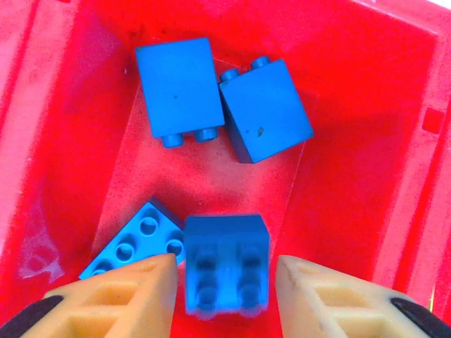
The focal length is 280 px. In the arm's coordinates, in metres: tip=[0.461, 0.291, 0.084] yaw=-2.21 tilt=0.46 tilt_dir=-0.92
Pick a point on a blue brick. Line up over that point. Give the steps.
Blue brick: at (225, 239)
Where the gripper would land: (226, 263)
Offset right in the image ≈ 0.000 m
Offset up in the image ≈ 0.009 m
Image right, in the arm's axes = (cos(yaw), sin(yaw)) = (cos(-2.21), sin(-2.21)) = (-0.597, -0.803)
Image up, in the arm's axes = (-sin(yaw), cos(yaw)) = (0.803, -0.597)
Move = offset right × image right + offset up × image up = 0.000 × (-0.597, -0.803) + 0.009 × (0.803, -0.597) = (0.007, -0.005) m
Goal = tip + move = (0.461, 0.291) + (0.007, -0.005) = (0.468, 0.286) m
Length of the move = √(0.007² + (-0.005)²) = 0.009 m
Lined up before the move (within 0.02 m)? 0.009 < 0.02, so yes
